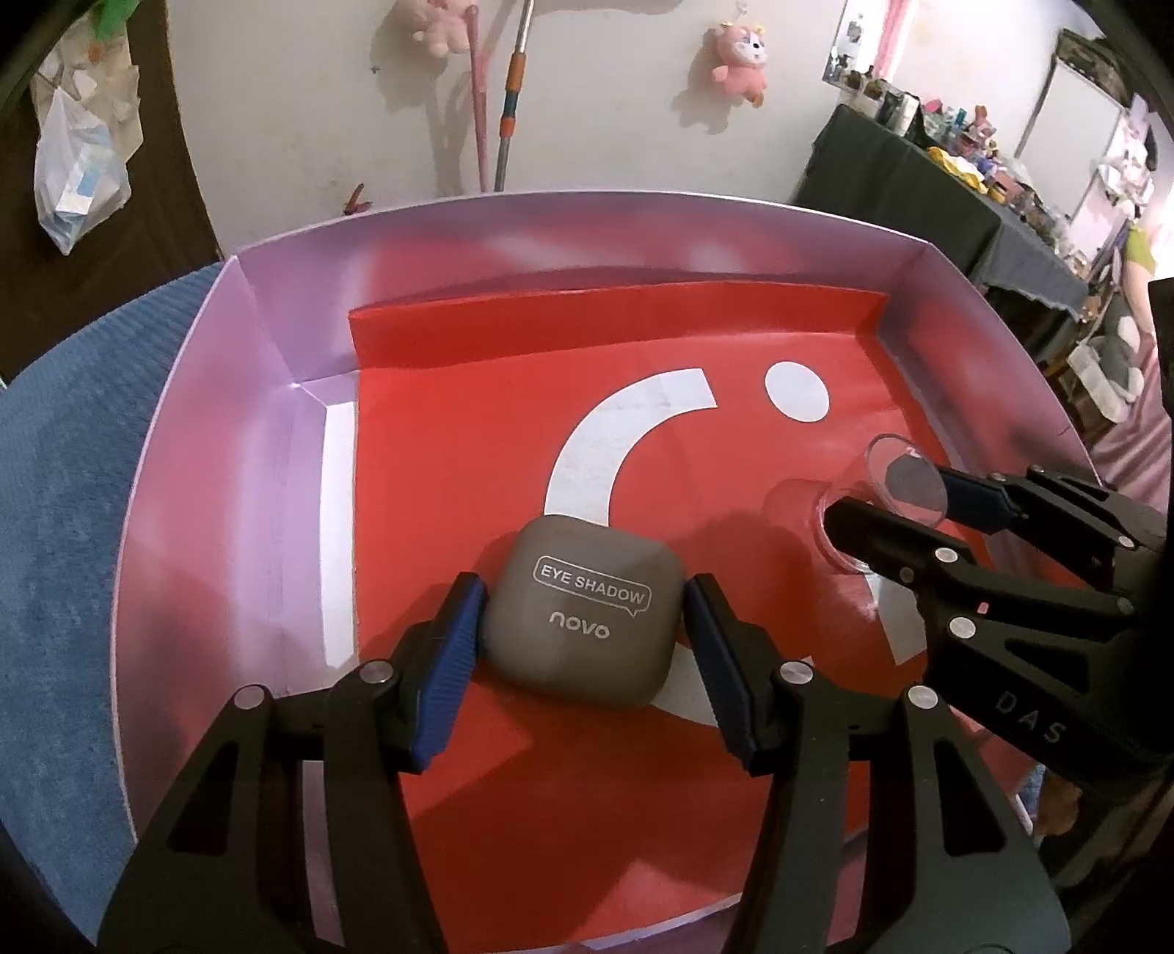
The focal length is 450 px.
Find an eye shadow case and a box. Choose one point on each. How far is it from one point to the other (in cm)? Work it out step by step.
Eye shadow case: pixel (582, 621), depth ≈ 10.6 cm
Box: pixel (219, 410), depth ≈ 10.2 cm
Difference across the image ≈ 12.0 cm
Depth difference = 10.6 - 10.2 = 0.4 cm
Straight-line distance = sqrt(difference across the image^2 + depth difference^2) = sqrt(12.0^2 + 0.4^2) = 12.0 cm
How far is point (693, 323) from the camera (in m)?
0.184
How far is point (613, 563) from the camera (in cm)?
11.5
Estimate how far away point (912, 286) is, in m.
0.184
